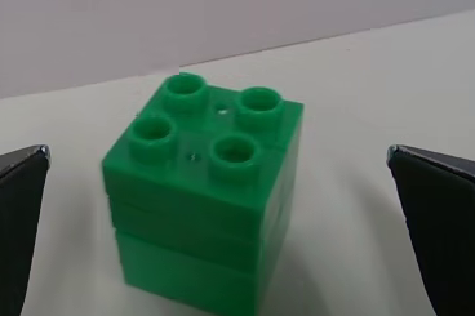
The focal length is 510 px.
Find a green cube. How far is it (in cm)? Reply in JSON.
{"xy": [207, 196], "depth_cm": 8.8}
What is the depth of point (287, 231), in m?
0.124
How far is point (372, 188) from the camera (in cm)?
13.2
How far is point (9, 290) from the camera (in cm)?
7.9
